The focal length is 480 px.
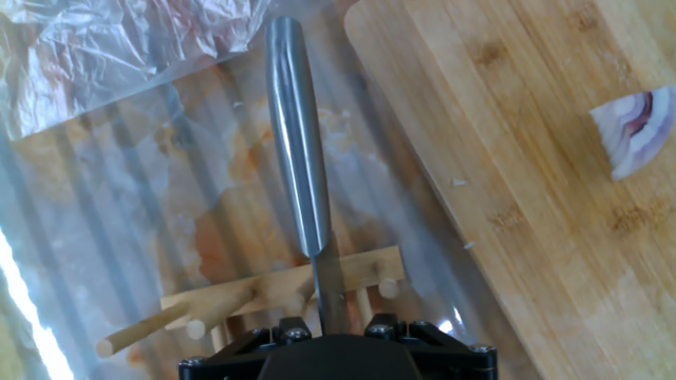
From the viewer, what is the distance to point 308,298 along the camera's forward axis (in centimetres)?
30.6

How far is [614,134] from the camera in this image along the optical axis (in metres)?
0.28

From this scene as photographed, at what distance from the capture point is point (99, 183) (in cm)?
32.6

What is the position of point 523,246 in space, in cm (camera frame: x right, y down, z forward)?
(11.2, 3.1, 29.5)

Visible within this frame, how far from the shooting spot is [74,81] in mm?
325

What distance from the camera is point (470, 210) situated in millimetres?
297

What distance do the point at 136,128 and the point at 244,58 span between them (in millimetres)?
87

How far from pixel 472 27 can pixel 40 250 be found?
32.3cm

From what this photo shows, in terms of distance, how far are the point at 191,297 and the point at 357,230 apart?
118 mm

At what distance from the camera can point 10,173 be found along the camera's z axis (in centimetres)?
33.0

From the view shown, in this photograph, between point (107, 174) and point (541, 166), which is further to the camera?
point (107, 174)

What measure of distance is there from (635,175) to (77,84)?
1.196 feet

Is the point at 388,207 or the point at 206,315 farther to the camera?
the point at 388,207

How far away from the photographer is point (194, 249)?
0.32 m

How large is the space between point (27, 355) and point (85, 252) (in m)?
0.08

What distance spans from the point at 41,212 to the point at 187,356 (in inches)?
5.54

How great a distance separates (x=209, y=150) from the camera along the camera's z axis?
32.2cm

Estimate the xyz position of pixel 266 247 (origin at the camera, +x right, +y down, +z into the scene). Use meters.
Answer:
(-0.051, 0.034, 0.320)

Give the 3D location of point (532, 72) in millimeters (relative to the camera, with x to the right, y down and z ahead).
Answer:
(117, -77, 294)

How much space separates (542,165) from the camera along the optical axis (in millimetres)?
294
